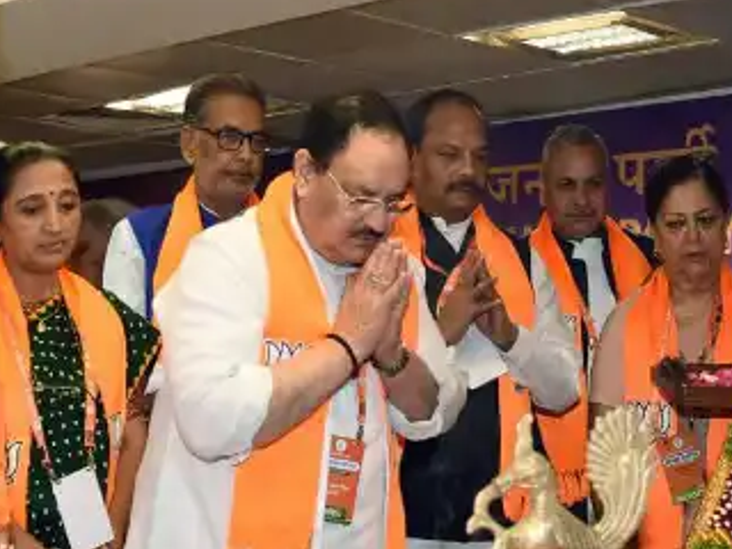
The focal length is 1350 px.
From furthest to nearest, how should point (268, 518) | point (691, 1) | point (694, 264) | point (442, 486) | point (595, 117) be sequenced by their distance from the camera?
point (595, 117) → point (691, 1) → point (694, 264) → point (442, 486) → point (268, 518)

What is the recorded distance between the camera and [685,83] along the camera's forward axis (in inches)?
289

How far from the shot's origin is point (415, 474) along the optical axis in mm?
3046

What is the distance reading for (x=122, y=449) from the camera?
11.1 ft

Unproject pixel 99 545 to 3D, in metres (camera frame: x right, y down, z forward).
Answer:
(-0.60, 0.62, 3.13)

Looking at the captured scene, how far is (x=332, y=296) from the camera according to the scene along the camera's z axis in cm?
233

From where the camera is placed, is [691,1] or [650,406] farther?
[691,1]

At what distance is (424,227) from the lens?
3189 mm

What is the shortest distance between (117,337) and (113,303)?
13 cm

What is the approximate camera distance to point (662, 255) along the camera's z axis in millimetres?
3717

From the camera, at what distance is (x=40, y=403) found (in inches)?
126

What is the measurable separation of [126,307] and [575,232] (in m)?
1.40

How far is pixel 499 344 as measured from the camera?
9.86 ft

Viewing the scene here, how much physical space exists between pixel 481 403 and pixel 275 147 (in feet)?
22.6

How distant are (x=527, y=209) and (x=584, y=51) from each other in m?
1.63

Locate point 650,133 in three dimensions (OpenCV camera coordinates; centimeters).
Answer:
(166, -82, 773)

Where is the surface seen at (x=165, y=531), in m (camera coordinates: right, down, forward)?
(-0.33, 0.43, 2.27)

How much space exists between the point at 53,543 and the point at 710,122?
17.3ft

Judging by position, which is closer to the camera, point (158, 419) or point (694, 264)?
point (158, 419)

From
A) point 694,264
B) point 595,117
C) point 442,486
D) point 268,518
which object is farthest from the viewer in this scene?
point 595,117

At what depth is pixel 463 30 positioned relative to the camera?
6.43m

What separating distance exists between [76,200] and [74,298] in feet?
0.80

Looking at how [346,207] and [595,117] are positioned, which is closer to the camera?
[346,207]
